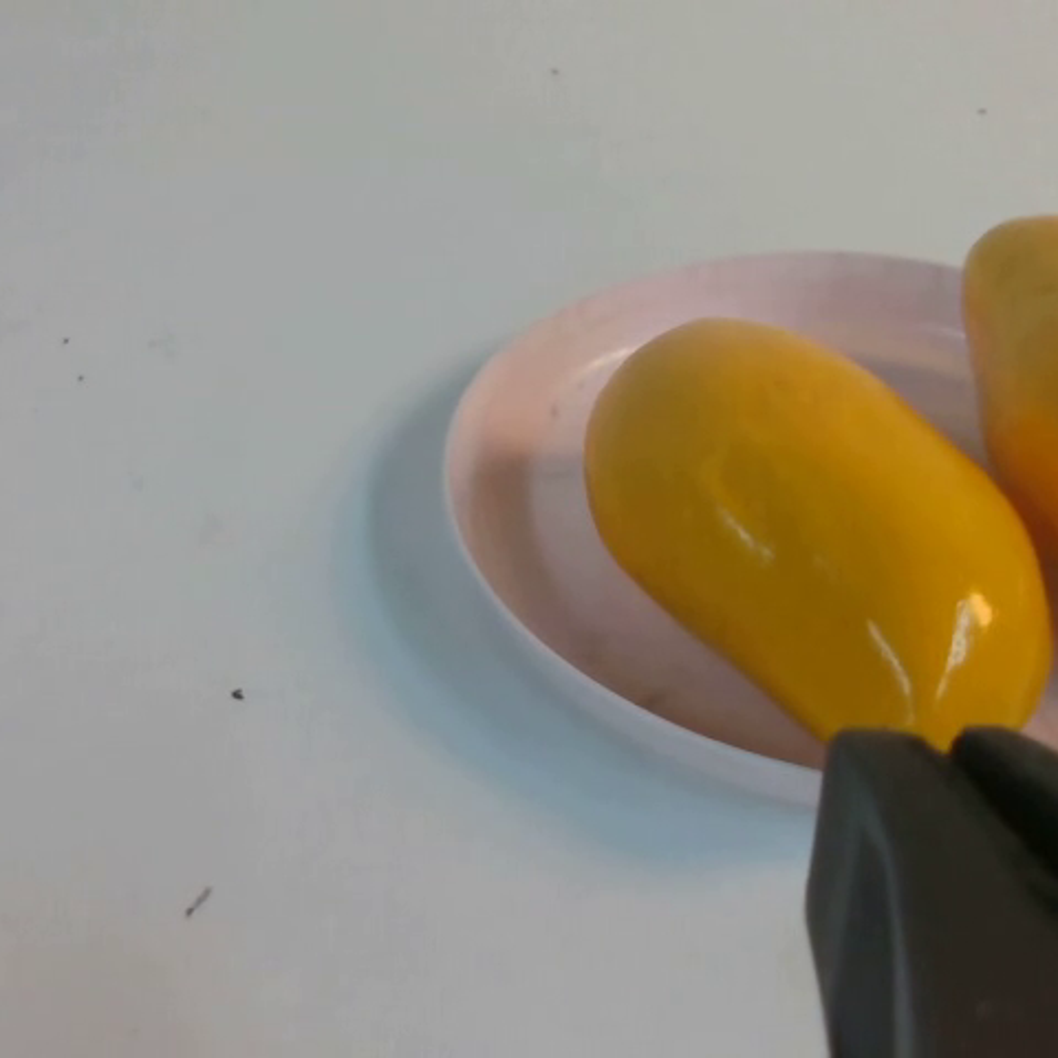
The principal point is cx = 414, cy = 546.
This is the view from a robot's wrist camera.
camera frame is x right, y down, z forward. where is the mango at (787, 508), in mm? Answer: (69, -7, 245)
